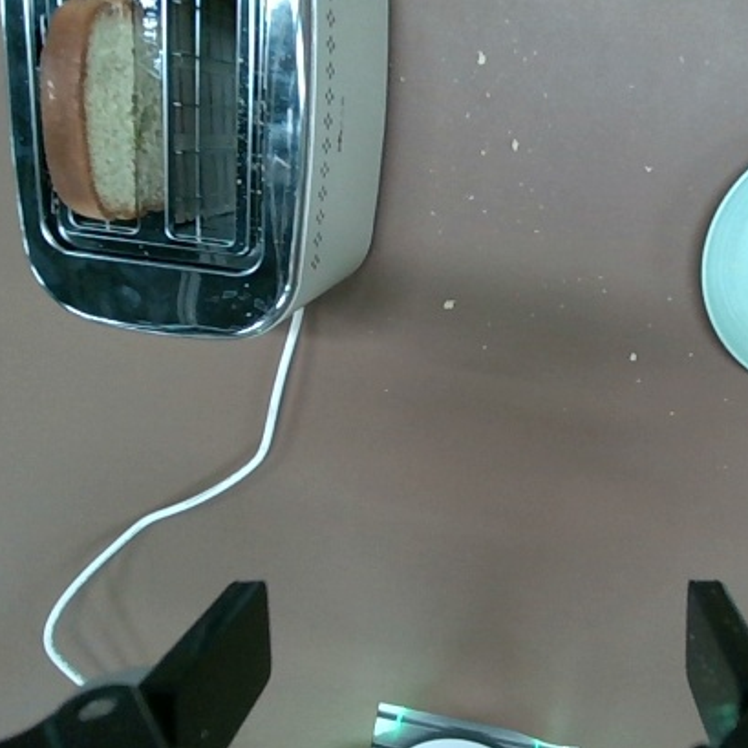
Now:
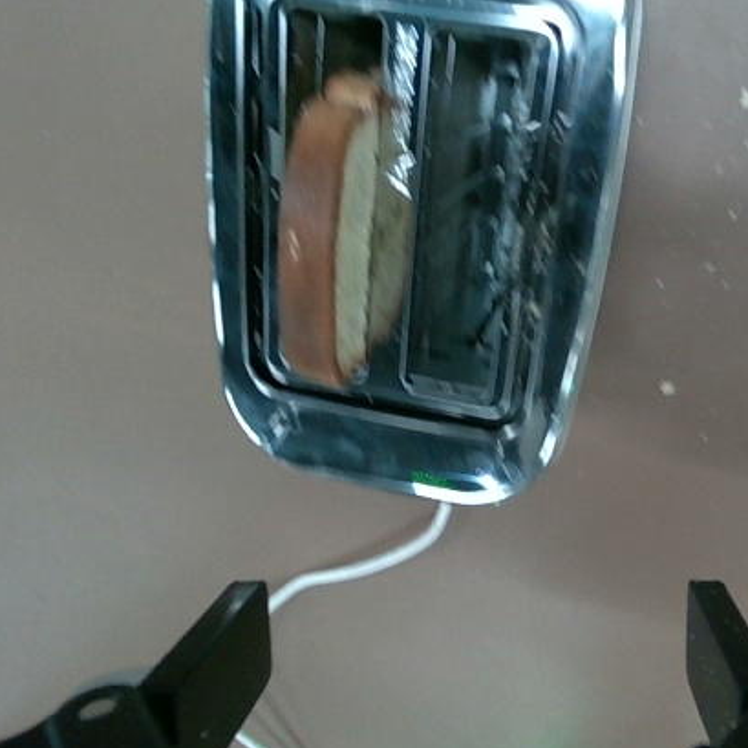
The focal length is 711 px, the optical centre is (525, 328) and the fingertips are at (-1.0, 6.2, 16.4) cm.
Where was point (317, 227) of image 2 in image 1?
[68, 76]
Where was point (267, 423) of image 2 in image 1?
[61, 278]
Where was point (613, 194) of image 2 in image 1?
[313, 79]
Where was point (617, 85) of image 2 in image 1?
out of view
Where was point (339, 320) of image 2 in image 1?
[94, 155]
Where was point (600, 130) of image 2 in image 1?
[291, 26]
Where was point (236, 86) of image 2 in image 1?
out of view
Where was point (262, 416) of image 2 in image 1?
[56, 271]
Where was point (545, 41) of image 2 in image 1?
out of view
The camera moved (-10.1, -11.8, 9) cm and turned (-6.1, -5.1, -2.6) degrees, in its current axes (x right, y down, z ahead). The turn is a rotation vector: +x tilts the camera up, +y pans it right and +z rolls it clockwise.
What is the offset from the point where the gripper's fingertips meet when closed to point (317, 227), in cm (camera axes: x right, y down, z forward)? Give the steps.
Same point in image 1: (68, 76)
Lens distortion: small
With the camera's turn undone = (68, 76) rotated by (6.1, 5.1, 2.6) degrees = (148, -17)
Disparity in y = -17 - 227 = -244 px
Pixels from centre = -17 - 328 = -345 px
Depth = (focal length * move down - pixels from centre * move ahead) / disparity = (711 * (-11.8) - (-345) * 9) / (-244) = (-8389.8 - (-3105)) / (-244) = -5284.8 / (-244) = 21.7 cm
Right of the camera = (x - centre x) * depth / focal length = (317 - 525) * 21.7 / 711 = -6.3 cm
Down from the camera = (y - centre y) * depth / focal length = (227 - 328) * 21.7 / 711 = -3.1 cm
Offset = (right, down, depth) - fingertips = (-6.3, -3.1, 21.7) - (-1.0, 6.2, 16.4) = (-5.3, -9.3, 5.3) cm
Between the fingers? no
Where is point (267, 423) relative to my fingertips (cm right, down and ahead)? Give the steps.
Same point in image 1: (61, 278)
Lens distortion: small
With the camera's turn undone = (61, 278) rotated by (6.1, 5.1, 2.6) degrees = (145, 187)
Disparity in y = 187 - 423 = -236 px
Pixels from centre = 187 - 328 = -141 px
Depth = (focal length * move down - pixels from centre * move ahead) / disparity = (711 * (-11.8) - (-141) * 9) / (-236) = (-8389.8 - (-1269)) / (-236) = -7120.8 / (-236) = 30.2 cm
Right of the camera = (x - centre x) * depth / focal length = (267 - 525) * 30.2 / 711 = -11.0 cm
Down from the camera = (y - centre y) * depth / focal length = (423 - 328) * 30.2 / 711 = 4.0 cm
Offset = (right, down, depth) - fingertips = (-11.0, 4.0, 30.2) - (-1.0, 6.2, 16.4) = (-10.0, -2.2, 13.8) cm
Between the fingers? no
